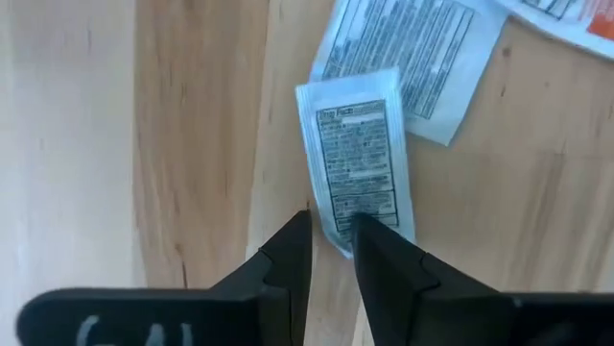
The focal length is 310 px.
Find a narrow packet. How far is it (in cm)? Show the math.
Position in the image: (360, 164)
Opposite edges: (309, 173), (407, 156)
Size in pixels = √((407 − 309)² + (173 − 156)²) = 99 px
Physical size ≈ 3.2 cm
Depth = focal length × physical size / size in pixels = 310 × 3.2 / 99 = 10.0 cm
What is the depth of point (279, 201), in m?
0.108
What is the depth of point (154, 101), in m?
0.104
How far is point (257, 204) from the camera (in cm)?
10.9
